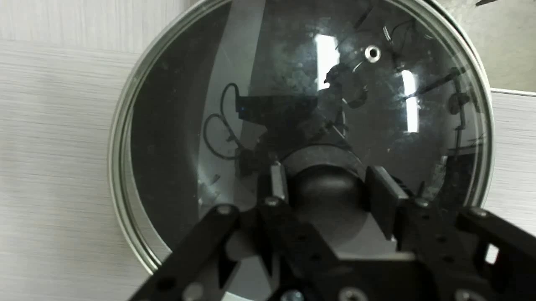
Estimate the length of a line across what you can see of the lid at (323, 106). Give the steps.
Actual size ≈ 24.5 cm
Edges: (111, 148), (484, 75)
Apparent size = √((484 - 111)² + (148 - 75)²) = 380 px
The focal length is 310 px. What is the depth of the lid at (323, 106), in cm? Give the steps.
Distance from the camera = focal length · actual size / apparent size = 310 · 24.5 / 380 = 20.0 cm
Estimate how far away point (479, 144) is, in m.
0.213
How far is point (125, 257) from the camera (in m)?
0.365
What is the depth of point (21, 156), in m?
0.327
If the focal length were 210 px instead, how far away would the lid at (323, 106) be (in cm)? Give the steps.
Distance from the camera = focal length · actual size / apparent size = 210 · 24.5 / 380 = 13.5 cm
